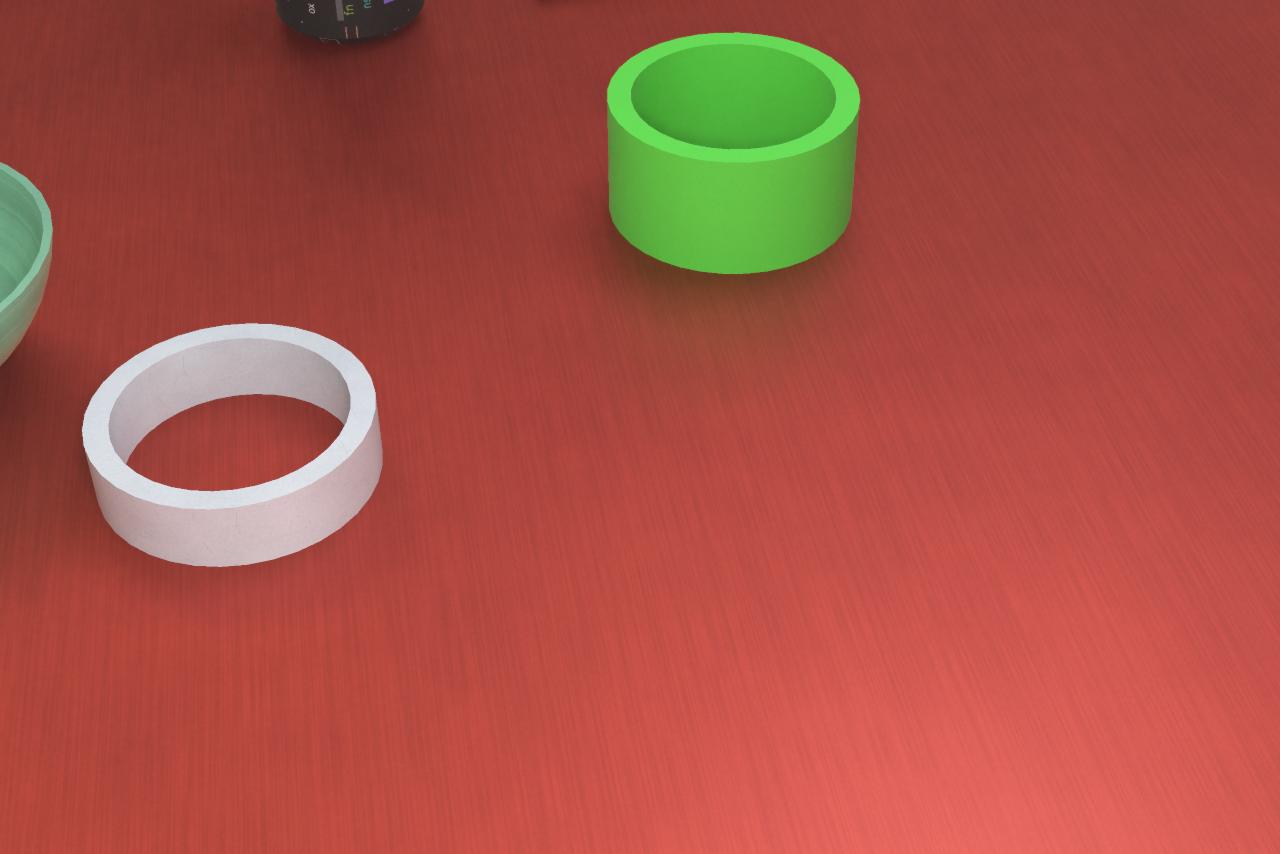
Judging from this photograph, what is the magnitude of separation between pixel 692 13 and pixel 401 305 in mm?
243

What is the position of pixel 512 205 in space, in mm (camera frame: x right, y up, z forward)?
(-49, 85, 746)

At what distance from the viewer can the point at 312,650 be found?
0.567 m

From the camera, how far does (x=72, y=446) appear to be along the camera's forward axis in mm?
638

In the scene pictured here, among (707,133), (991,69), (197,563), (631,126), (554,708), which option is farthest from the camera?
(991,69)

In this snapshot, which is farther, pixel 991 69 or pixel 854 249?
pixel 991 69

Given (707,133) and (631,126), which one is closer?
(631,126)

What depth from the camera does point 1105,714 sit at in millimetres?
547

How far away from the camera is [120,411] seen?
0.623 meters

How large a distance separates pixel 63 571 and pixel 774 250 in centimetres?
27.5

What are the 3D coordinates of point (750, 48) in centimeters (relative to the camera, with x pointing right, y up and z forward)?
(4.3, 14.6, 74.4)

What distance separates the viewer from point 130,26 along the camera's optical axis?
85.6 centimetres

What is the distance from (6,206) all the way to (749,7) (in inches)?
13.69

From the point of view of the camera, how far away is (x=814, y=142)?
0.689 m

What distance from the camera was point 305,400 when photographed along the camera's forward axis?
0.655m

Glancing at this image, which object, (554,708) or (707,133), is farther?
(707,133)

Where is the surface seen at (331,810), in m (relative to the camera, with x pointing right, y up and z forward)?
(-0.083, -0.104, 0.522)

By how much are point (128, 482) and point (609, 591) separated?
0.150 meters

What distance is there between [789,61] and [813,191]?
6.9 centimetres

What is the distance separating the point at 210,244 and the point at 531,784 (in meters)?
0.290

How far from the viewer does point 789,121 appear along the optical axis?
0.756m

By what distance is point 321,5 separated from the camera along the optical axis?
82.5cm

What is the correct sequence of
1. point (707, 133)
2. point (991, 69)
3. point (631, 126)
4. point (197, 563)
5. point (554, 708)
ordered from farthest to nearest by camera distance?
1. point (991, 69)
2. point (707, 133)
3. point (631, 126)
4. point (197, 563)
5. point (554, 708)
